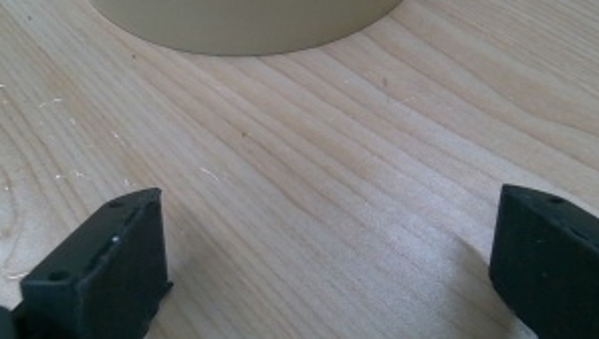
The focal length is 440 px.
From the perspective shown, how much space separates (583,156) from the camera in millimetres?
120

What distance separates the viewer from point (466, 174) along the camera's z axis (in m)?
0.117

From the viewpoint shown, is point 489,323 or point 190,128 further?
point 190,128

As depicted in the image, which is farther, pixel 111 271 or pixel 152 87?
pixel 152 87

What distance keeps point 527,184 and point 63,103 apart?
0.433ft

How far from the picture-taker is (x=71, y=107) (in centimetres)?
12.7

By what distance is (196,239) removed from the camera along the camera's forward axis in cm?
10.7

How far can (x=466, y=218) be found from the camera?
11.1 cm

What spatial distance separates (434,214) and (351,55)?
5.7 cm

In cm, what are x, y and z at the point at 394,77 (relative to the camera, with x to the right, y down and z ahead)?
(2.9, -2.8, 13.4)

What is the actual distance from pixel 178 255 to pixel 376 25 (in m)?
0.096

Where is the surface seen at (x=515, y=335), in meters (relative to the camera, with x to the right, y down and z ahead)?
(0.047, 0.037, 0.096)

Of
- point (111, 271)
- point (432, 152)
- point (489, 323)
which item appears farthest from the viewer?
point (432, 152)

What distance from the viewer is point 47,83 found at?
13.2 centimetres

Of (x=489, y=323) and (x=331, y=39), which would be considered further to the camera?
(x=331, y=39)

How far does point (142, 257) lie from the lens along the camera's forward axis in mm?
77

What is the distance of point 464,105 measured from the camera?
128 mm

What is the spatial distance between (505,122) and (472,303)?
0.055 meters

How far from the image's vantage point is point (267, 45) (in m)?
0.134

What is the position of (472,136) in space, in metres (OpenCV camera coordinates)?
(0.048, -0.009, 0.123)

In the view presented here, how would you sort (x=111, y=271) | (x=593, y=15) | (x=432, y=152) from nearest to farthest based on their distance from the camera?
(x=111, y=271), (x=432, y=152), (x=593, y=15)

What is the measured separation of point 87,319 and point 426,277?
74 millimetres
